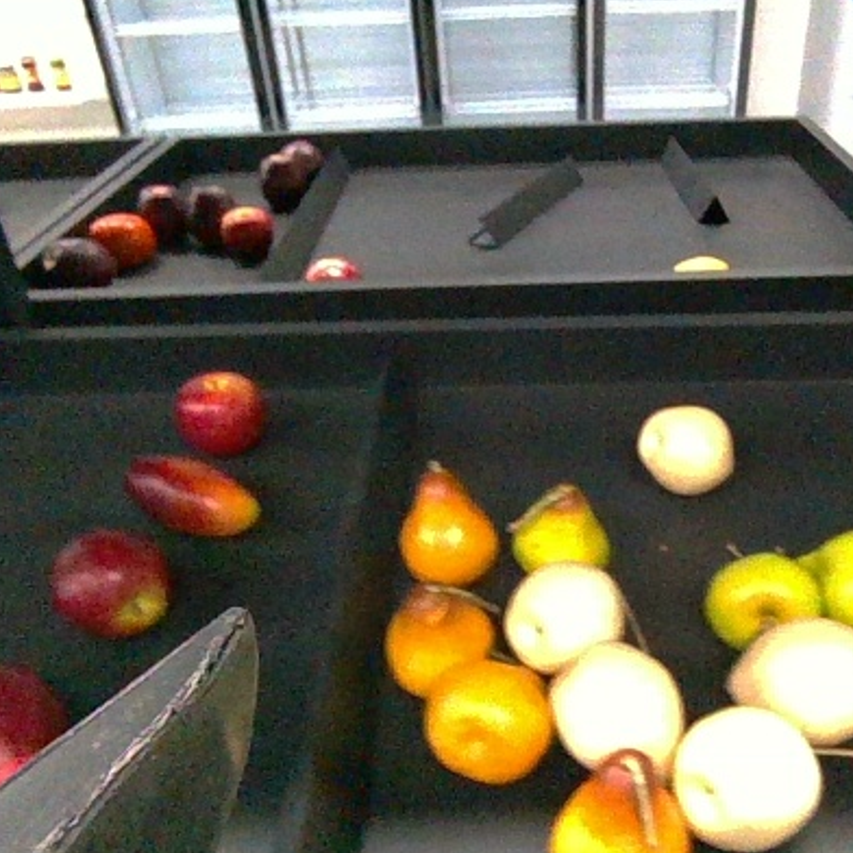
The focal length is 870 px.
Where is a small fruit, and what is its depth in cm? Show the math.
Position in the image: (183, 495)
Edges: (176, 529), (208, 464)
Size in the image = √((208 − 176)² + (529 − 464)²) = 72 px
Actual size ≈ 6.2 cm
Distance from the camera = focal length × actual size ÷ size in the image = 870 × 6.2 ÷ 72 = 74.9 cm
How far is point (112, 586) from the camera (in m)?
0.628
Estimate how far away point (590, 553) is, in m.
0.680
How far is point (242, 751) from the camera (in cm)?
9.4
